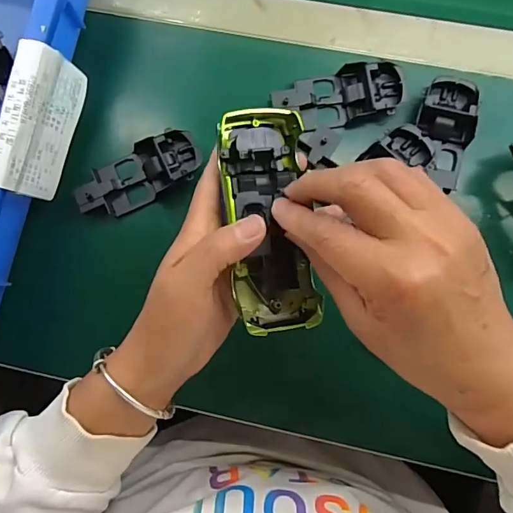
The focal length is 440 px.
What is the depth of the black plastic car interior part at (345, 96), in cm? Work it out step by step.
Edges: (273, 106), (400, 75)
Real size ≈ 10.5 cm
Size in the image = sqrt((400 - 273)^2 + (106 - 75)^2) = 131 px
Distance from the camera = focal length * real size / size in the image = 440 * 10.5 / 131 = 35.3 cm
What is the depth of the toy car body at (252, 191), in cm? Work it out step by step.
Edges: (256, 108), (281, 332)
Real size ≈ 13.8 cm
Size in the image = sqrt((281 - 256)^2 + (332 - 108)^2) = 225 px
Distance from the camera = focal length * real size / size in the image = 440 * 13.8 / 225 = 27.0 cm
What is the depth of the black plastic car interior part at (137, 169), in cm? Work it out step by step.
Edges: (81, 214), (192, 141)
Real size ≈ 10.4 cm
Size in the image = sqrt((192 - 81)^2 + (214 - 141)^2) = 133 px
Distance from the camera = focal length * real size / size in the image = 440 * 10.4 / 133 = 34.4 cm
